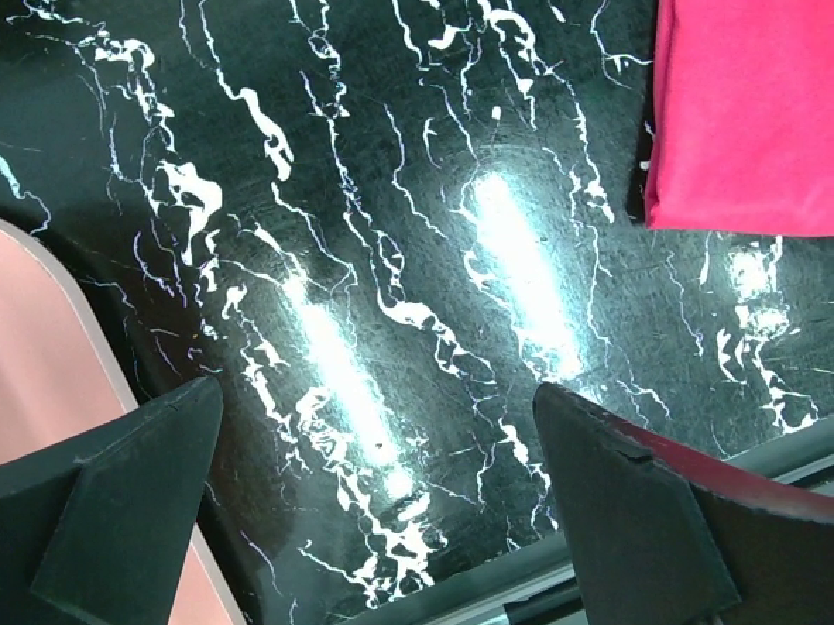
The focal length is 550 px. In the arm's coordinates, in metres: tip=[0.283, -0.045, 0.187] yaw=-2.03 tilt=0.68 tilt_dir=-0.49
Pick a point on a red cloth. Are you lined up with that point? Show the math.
Red cloth: at (741, 162)
Going straight down, the gripper lands at: (373, 302)
Error right in the image ≈ 0.194 m
Error up in the image ≈ 0.080 m
Image right, in the arm's axes = (cos(yaw), sin(yaw)) = (cos(-2.03), sin(-2.03)) = (-0.443, -0.896)
Image up, in the arm's axes = (-sin(yaw), cos(yaw)) = (0.896, -0.443)
Move = error right × image right + error up × image up = 0.194 × (-0.443, -0.896) + 0.080 × (0.896, -0.443) = (-0.014, -0.209) m
Goal = tip + move = (0.283, -0.045) + (-0.014, -0.209) = (0.269, -0.254) m
Distance to move = √((-0.014)² + (-0.209)²) = 0.209 m
Lined up (within 0.02 m)? 0.209 ≥ 0.02, so no
